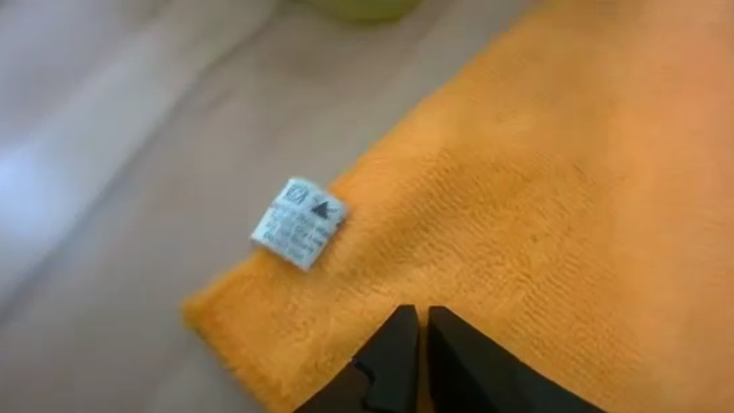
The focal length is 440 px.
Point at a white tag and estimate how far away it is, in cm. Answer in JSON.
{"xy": [299, 220], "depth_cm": 11.0}
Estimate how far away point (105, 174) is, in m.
0.118
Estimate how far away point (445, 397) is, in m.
0.085
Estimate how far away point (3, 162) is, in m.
0.119
